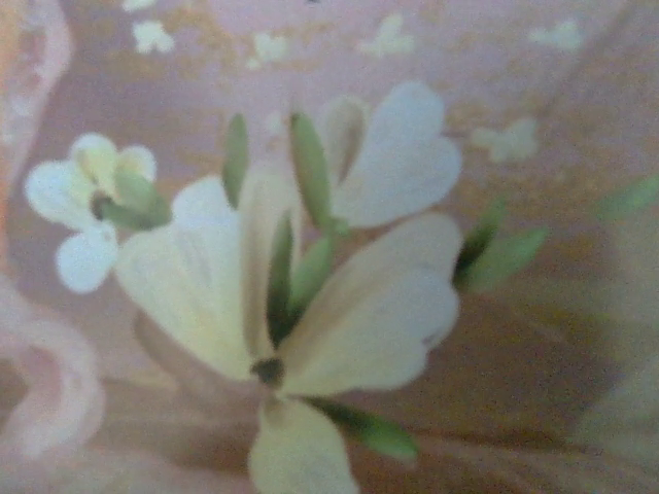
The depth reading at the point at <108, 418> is 12 centimeters.
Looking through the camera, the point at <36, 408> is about 13 centimeters away.
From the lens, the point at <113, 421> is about 12 centimeters away.
